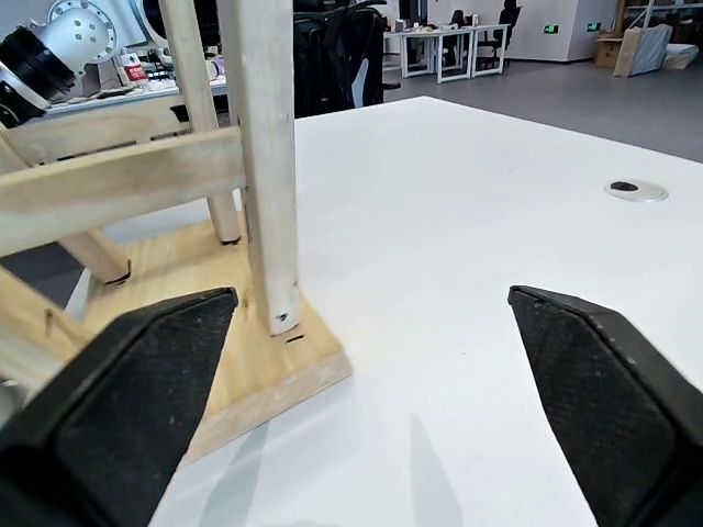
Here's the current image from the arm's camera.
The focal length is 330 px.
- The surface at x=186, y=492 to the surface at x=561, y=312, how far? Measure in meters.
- Approximately 0.20m.
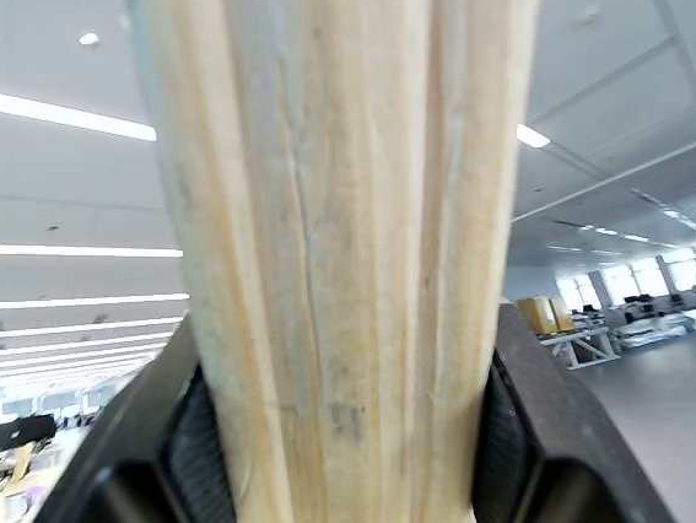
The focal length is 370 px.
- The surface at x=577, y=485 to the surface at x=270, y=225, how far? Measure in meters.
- Approximately 0.06m.
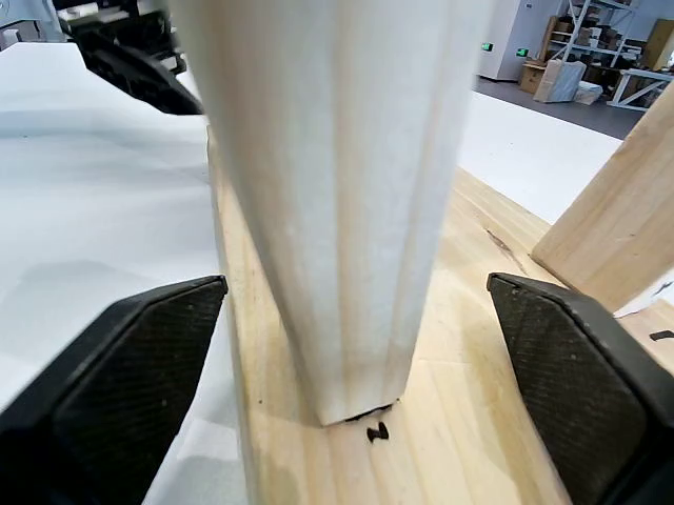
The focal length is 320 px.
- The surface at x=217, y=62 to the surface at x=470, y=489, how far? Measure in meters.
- Approximately 0.10m.
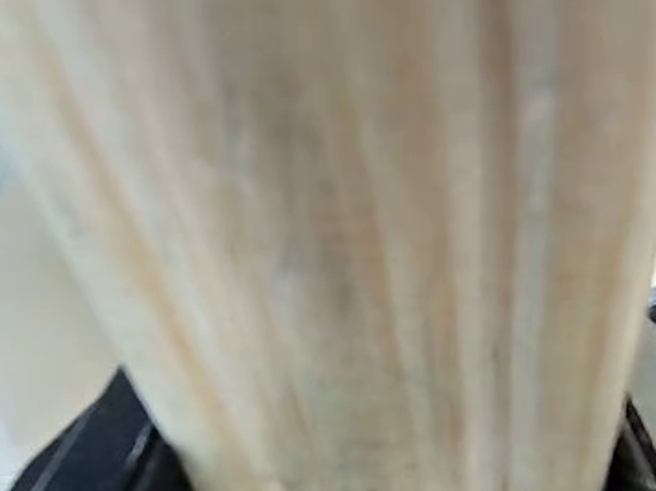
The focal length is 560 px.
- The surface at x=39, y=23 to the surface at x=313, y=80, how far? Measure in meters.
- Approximately 0.03m.
